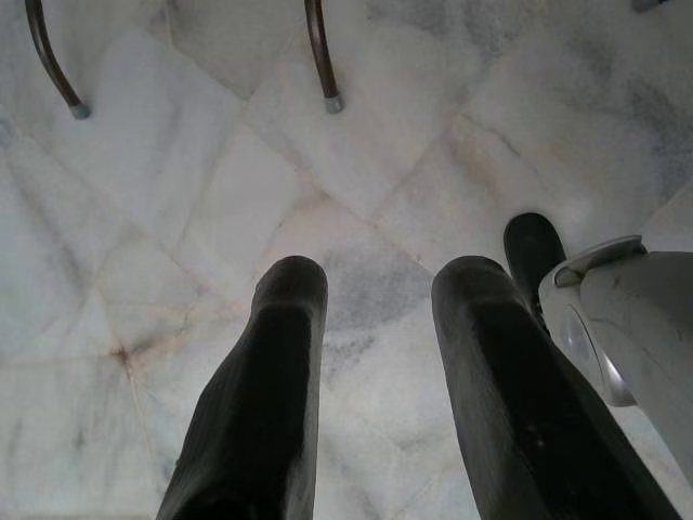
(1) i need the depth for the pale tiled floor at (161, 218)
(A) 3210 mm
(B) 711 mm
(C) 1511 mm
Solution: B
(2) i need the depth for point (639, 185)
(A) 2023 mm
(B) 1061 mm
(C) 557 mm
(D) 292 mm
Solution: C
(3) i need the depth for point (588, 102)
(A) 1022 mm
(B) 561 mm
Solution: B
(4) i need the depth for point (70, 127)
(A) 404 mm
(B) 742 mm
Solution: B
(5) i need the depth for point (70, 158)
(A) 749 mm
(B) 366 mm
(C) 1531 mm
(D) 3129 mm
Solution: A
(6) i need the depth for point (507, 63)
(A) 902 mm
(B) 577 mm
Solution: B
